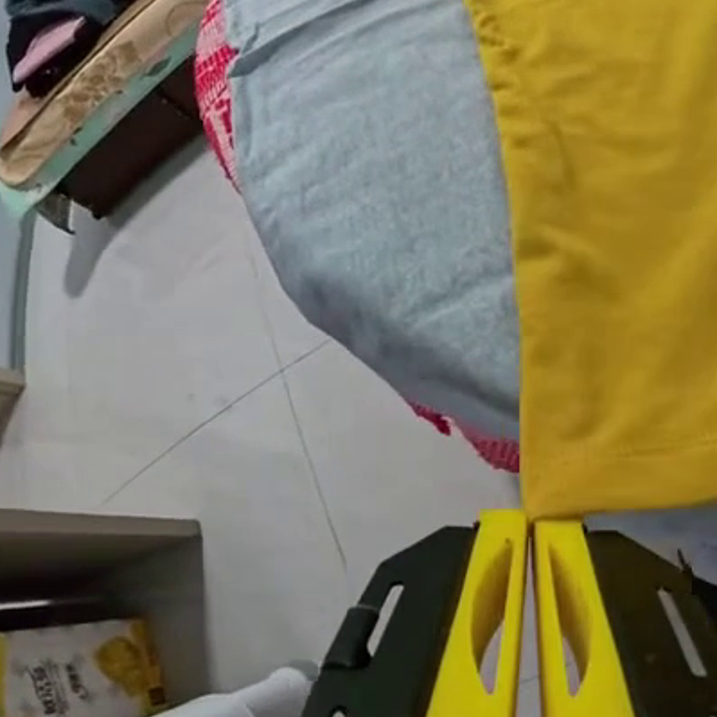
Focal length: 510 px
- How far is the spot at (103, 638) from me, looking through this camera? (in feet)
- around 4.0 feet
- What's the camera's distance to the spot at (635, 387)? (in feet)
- around 0.5 feet
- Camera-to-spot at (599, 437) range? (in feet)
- around 0.5 feet
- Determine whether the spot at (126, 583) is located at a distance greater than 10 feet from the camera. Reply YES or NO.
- NO
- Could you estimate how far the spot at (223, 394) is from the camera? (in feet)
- around 4.6 feet
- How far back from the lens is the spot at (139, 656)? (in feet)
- around 4.1 feet
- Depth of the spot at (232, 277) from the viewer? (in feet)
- around 5.0 feet
